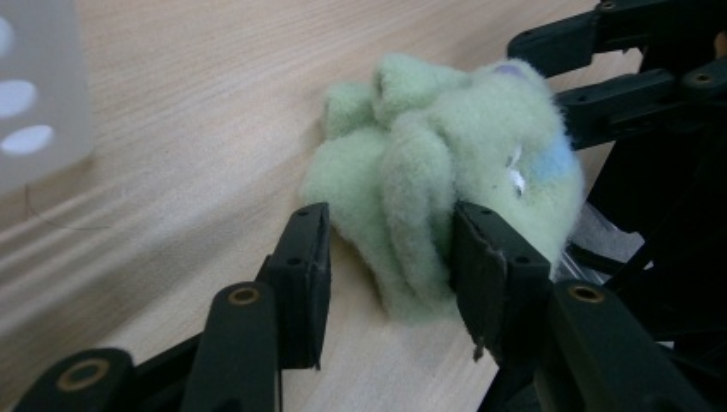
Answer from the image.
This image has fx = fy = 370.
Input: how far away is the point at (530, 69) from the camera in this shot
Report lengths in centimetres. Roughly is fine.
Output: Approx. 13 cm.
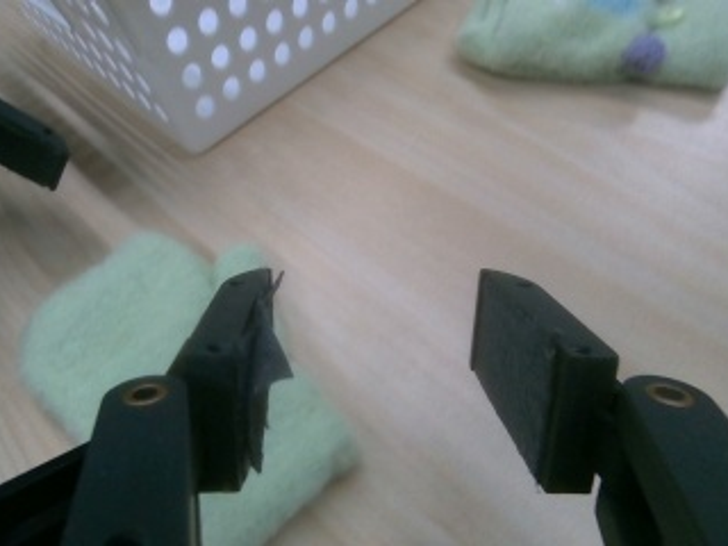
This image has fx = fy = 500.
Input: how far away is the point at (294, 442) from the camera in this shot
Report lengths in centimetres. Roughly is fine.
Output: Approx. 14 cm.
